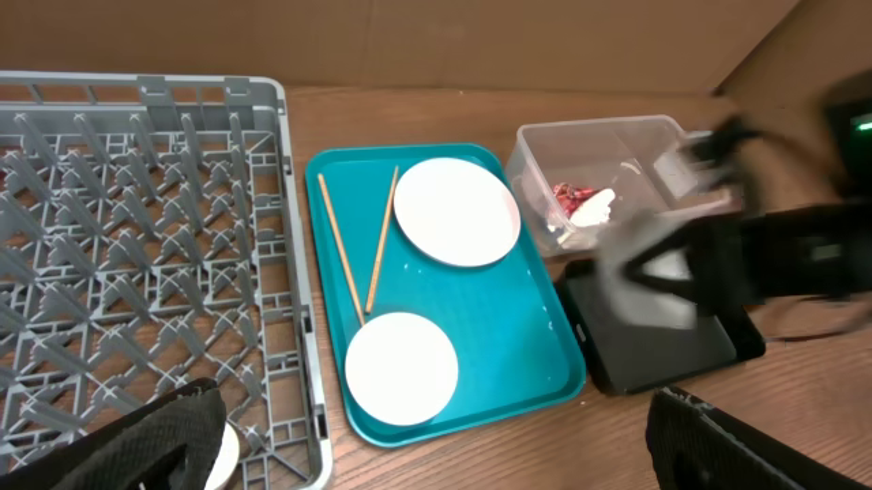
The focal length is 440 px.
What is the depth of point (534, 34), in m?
0.73
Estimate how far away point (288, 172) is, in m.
0.50
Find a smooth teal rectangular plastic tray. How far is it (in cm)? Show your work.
Position in the image: (492, 304)
Edge pixels: (326, 305), (542, 261)
Size in the image = √((542 − 326)² + (305 − 261)²) = 220 px
Physical size ≈ 30.1 cm
Depth = focal length × physical size / size in the image = 440 × 30.1 / 220 = 60.2 cm
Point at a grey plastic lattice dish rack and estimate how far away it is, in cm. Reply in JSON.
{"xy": [156, 294], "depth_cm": 47.8}
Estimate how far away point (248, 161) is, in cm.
59.1
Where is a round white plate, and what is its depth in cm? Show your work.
Position in the image: (455, 206)
Edge pixels: (398, 183), (515, 241)
Size in the image = √((515 − 398)² + (241 − 183)²) = 131 px
Physical size ≈ 18.4 cm
Depth = focal length × physical size / size in the image = 440 × 18.4 / 131 = 61.8 cm
